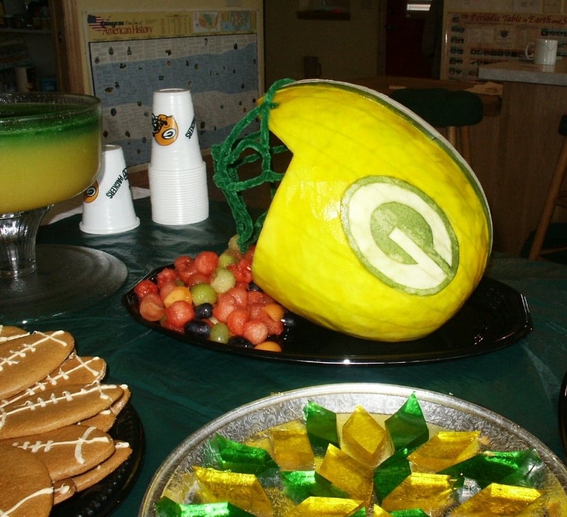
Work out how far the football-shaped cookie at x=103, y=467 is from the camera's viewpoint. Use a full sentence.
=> Relative to the camera, the football-shaped cookie at x=103, y=467 sits at a depth of 0.709 m.
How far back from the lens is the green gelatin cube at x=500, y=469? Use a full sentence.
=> In camera coordinates, the green gelatin cube at x=500, y=469 has a depth of 0.695 m.
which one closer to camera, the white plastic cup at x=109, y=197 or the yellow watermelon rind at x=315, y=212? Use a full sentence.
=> Comparing how far the white plastic cup at x=109, y=197 and the yellow watermelon rind at x=315, y=212 are from the camera, the nearer is the yellow watermelon rind.
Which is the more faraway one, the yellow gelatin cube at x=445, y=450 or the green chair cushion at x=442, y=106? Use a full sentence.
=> Ranking the yellow gelatin cube at x=445, y=450 and the green chair cushion at x=442, y=106 by depth, the farther comes out as the green chair cushion.
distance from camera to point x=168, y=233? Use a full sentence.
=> The estimated depth of point x=168, y=233 from the camera is 1.365 m.
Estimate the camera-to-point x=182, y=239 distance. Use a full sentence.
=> From where the picture was taken, point x=182, y=239 is about 1.337 m away.
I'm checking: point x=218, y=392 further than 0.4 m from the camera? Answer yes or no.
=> yes
